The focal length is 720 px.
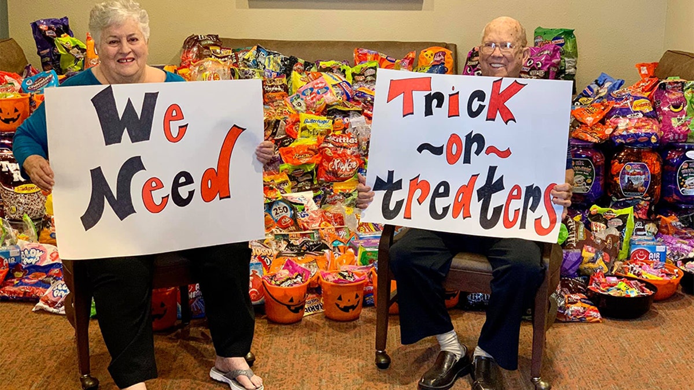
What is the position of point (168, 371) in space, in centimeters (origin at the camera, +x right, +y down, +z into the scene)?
(-52, 52, 212)

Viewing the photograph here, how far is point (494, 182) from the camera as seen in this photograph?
197cm

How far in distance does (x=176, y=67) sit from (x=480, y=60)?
2.14 m

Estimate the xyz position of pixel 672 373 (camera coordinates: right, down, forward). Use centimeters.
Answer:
(95, 52, 212)

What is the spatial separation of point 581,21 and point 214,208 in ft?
9.35

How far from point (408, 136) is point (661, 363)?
1044 mm

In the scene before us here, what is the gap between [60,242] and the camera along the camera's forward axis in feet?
5.97

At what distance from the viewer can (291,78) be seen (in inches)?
146

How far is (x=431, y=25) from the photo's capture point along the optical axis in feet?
13.3

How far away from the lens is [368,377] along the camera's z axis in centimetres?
209

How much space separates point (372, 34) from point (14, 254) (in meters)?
2.23

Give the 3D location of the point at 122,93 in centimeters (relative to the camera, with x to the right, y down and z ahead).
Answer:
(-57, -26, 183)

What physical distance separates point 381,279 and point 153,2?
260 centimetres

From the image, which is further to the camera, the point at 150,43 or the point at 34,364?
the point at 150,43

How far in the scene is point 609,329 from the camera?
2426 mm

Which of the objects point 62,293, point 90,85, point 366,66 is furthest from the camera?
point 366,66

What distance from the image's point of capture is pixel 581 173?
10.2 ft

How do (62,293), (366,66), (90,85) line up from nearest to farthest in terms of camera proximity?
1. (90,85)
2. (62,293)
3. (366,66)

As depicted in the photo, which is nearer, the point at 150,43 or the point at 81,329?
the point at 81,329

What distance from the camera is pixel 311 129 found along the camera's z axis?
3.28 m

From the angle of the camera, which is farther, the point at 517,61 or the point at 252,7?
the point at 252,7

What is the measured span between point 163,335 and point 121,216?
2.11ft

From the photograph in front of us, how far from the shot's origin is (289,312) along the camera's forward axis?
7.96 feet
